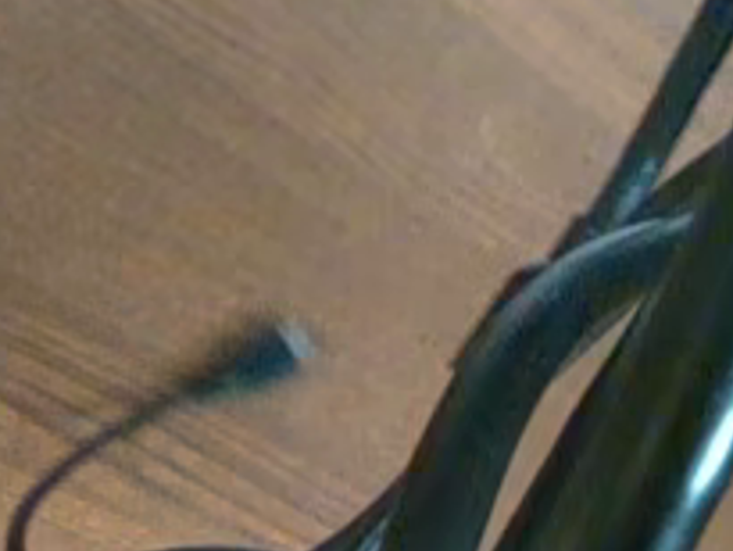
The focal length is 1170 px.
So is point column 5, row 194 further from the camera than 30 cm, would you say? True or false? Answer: true
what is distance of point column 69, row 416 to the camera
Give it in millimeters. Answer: Around 422 mm.
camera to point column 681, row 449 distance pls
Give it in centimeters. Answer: That's 6.5 cm.
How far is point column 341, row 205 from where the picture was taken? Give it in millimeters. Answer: It's about 502 mm away.
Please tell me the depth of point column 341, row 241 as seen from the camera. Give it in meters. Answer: About 0.497 m.
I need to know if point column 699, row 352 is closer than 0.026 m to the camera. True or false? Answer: false
